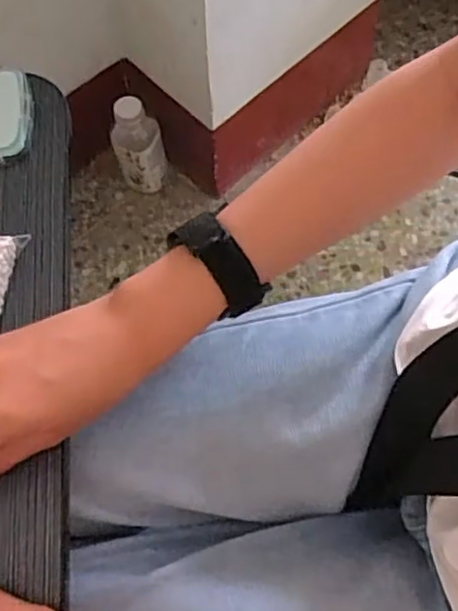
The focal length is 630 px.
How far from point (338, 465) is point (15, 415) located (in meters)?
0.20

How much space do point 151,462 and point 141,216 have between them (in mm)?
620

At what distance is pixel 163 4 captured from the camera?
695mm

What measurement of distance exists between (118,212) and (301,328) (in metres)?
0.60

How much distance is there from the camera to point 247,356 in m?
0.41

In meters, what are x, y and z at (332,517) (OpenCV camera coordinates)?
(0.068, 0.137, 0.431)

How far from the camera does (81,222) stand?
951mm

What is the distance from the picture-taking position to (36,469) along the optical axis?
34.4cm

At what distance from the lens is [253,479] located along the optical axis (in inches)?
15.48

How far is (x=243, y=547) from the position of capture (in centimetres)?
39.5

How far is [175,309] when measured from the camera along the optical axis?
1.093 ft

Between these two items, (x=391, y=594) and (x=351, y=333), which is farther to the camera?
(x=351, y=333)

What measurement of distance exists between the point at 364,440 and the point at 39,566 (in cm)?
19.3

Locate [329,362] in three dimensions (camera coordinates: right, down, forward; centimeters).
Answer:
(6.3, 3.4, 40.1)

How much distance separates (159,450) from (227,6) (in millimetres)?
508

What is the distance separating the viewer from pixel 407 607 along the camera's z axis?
36.9cm

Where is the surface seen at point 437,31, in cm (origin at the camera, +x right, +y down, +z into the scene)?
(37.0, -48.9, 108.8)

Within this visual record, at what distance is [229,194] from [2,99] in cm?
56.4

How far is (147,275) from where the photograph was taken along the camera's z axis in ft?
1.11
